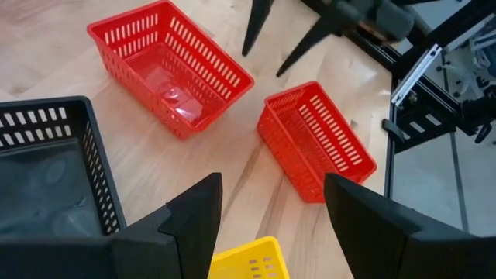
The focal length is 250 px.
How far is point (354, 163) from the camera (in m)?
0.359
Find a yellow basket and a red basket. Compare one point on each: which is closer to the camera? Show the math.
Yellow basket: pixel (253, 260), depth ~ 23.8 cm
Red basket: pixel (163, 57), depth ~ 33.2 cm
Depths: 23.8 < 33.2
Closer: yellow basket
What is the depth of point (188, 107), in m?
0.317
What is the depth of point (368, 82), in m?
0.548
